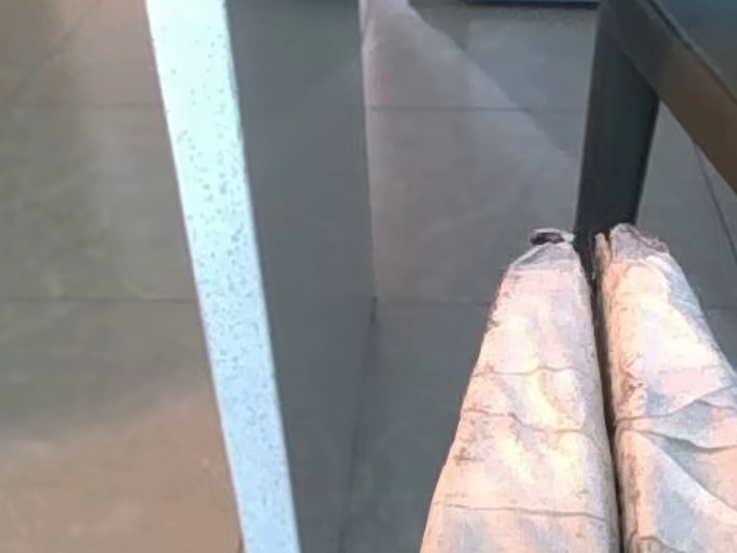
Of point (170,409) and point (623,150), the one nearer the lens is point (623,150).
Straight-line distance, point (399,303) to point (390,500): 0.355 m.
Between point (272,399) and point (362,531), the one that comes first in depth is point (272,399).
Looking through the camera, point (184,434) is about 1.134 m away.
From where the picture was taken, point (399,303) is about 1.330 m away.
